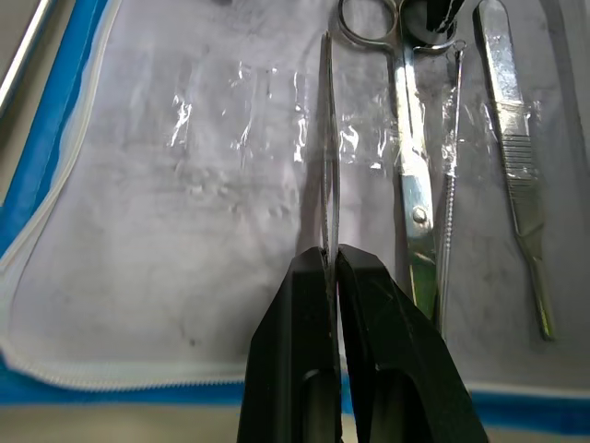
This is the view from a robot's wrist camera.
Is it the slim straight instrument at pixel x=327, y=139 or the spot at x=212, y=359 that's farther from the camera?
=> slim straight instrument at pixel x=327, y=139
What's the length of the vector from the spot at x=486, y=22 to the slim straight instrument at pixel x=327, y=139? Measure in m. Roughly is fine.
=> 0.07
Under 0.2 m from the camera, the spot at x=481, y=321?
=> Yes.
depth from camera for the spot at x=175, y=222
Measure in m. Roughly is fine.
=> 0.10
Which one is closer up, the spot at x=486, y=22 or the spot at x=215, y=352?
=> spot at x=215, y=352
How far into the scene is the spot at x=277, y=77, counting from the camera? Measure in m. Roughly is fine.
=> 0.12
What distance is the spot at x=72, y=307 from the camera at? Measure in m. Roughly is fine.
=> 0.09
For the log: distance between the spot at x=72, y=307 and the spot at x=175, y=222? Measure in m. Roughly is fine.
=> 0.03
